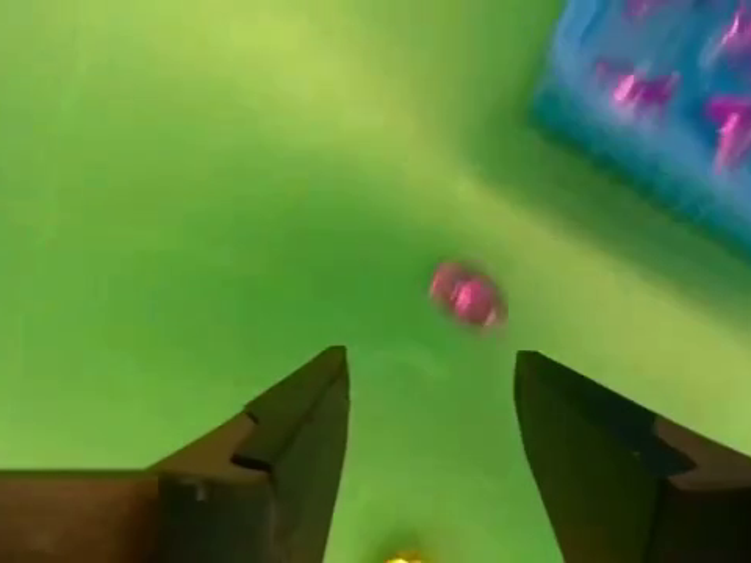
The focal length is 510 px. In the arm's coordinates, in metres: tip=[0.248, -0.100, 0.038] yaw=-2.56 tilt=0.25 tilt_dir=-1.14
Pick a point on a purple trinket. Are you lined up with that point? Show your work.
Purple trinket: at (467, 294)
Spot straight below the gripper: (426, 343)
Offset right in the picture ≈ 0.011 m
Offset up in the picture ≈ 0.013 m
Picture right, in the arm's axes = (cos(yaw), sin(yaw)) = (cos(-2.56), sin(-2.56)) = (-0.836, -0.549)
Picture up, in the arm's axes = (-sin(yaw), cos(yaw)) = (0.549, -0.836)
Move = offset right × picture right + offset up × picture up = 0.011 × (-0.836, -0.549) + 0.013 × (0.549, -0.836) = (-0.002, -0.017) m
Target = tip + move = (0.248, -0.100) + (-0.002, -0.017) = (0.246, -0.117) m
Distance to move = √((-0.002)² + (-0.017)²) = 0.017 m
Lined up (within 0.02 m)? 0.017 < 0.02, so yes
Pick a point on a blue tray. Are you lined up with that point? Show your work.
Blue tray: at (729, 108)
Spot straight below the gripper: (426, 343)
Offset right in the picture ≈ 0.076 m
Offset up in the picture ≈ 0.060 m
Picture right, in the arm's axes = (cos(yaw), sin(yaw)) = (cos(-2.56), sin(-2.56)) = (-0.836, -0.549)
Picture up, in the arm's axes = (-sin(yaw), cos(yaw)) = (0.549, -0.836)
Move = offset right × picture right + offset up × picture up = 0.076 × (-0.836, -0.549) + 0.060 × (0.549, -0.836) = (-0.031, -0.092) m
Target = tip + move = (0.248, -0.100) + (-0.031, -0.092) = (0.217, -0.192) m
Distance to move = √((-0.031)² + (-0.092)²) = 0.097 m
Lined up (within 0.02 m)? 0.097 ≥ 0.02, so no
